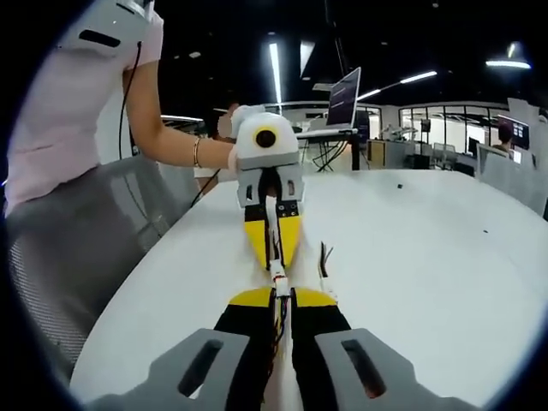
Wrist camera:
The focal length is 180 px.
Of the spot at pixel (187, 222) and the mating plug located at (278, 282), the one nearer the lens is the mating plug located at (278, 282).
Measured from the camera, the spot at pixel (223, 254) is 22.1 centimeters away.
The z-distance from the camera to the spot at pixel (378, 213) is 28.7 centimeters.
